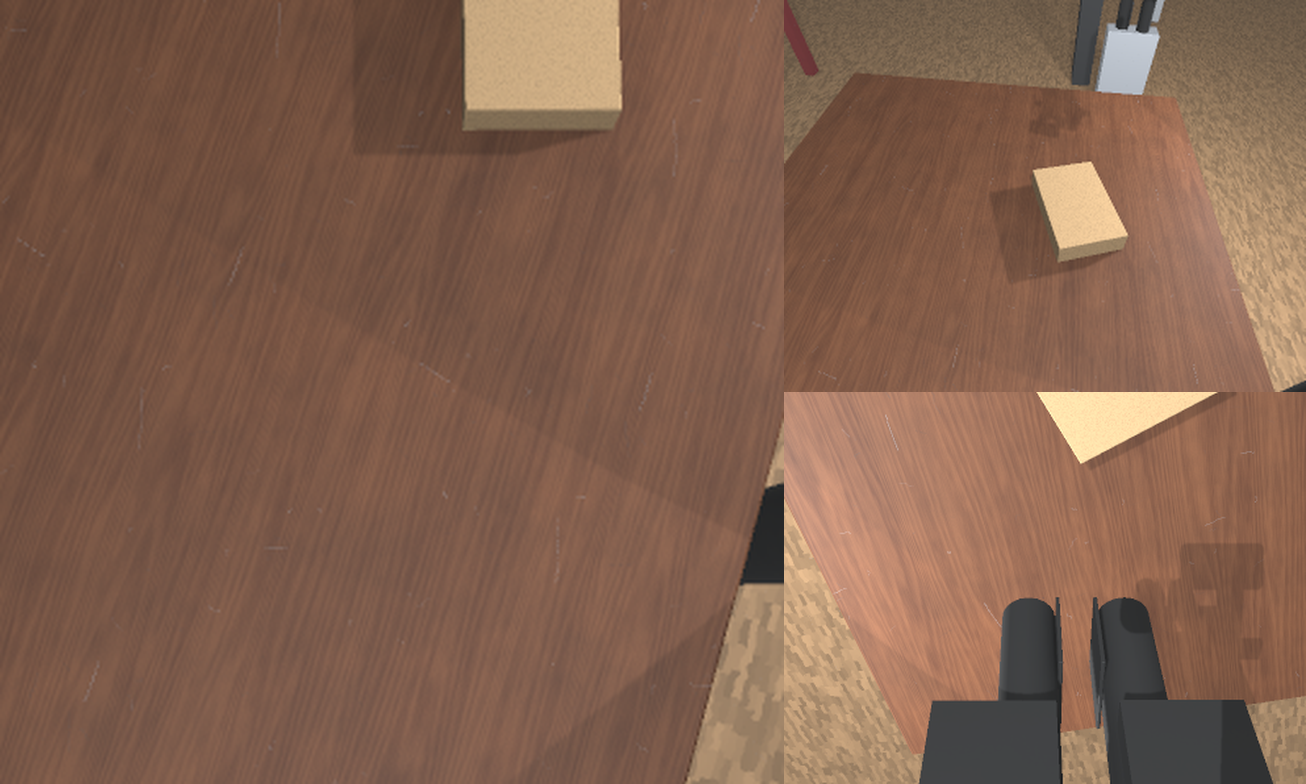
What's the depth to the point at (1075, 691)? 23.8 inches.
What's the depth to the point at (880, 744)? 74.4 inches.
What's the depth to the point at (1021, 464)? 18.6 inches.
